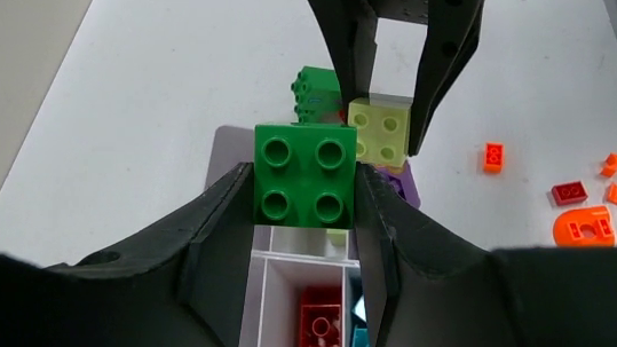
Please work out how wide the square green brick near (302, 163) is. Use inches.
Around 1.2 inches, I'd say.
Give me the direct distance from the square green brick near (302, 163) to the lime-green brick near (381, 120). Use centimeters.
~10.6 centimeters
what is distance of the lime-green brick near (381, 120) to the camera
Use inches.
The lime-green brick near (381, 120) sits about 9.2 inches away.
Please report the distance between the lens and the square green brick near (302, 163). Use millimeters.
136 millimeters.
